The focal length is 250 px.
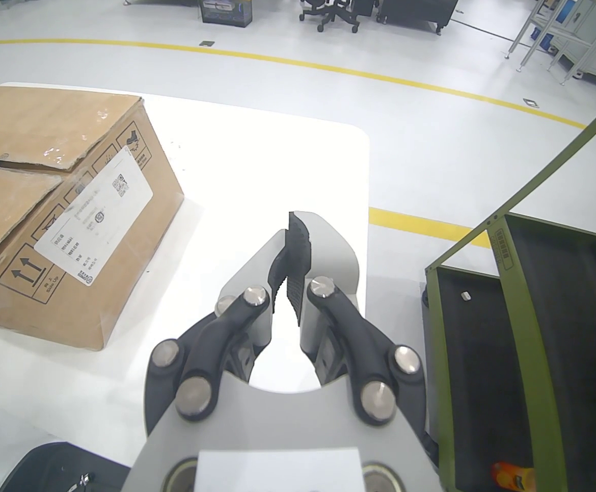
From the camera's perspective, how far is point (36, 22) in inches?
84.67

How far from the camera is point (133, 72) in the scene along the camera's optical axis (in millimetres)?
1695

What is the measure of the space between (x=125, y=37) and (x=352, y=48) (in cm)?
211.8

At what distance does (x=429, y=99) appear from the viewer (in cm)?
183.4

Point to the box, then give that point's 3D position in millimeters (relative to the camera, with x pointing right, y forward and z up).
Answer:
(61,216), at (-206, 197, 25)

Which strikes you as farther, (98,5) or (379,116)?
(98,5)

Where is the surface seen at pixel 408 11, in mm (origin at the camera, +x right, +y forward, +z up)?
(1236, 2449, 2597)

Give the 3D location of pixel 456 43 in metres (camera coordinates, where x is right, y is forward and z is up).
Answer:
(1.782, 2.505, 2.262)

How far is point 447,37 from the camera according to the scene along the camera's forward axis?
2.572m

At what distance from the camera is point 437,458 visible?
0.688 meters

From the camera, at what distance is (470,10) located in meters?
3.191

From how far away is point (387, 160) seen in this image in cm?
143.7

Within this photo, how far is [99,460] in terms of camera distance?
1.461 feet

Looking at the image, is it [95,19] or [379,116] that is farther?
[95,19]

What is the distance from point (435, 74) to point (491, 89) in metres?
0.530

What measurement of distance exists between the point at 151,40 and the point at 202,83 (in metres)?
0.963

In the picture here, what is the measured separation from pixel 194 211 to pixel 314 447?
37.7cm

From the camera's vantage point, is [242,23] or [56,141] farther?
[242,23]
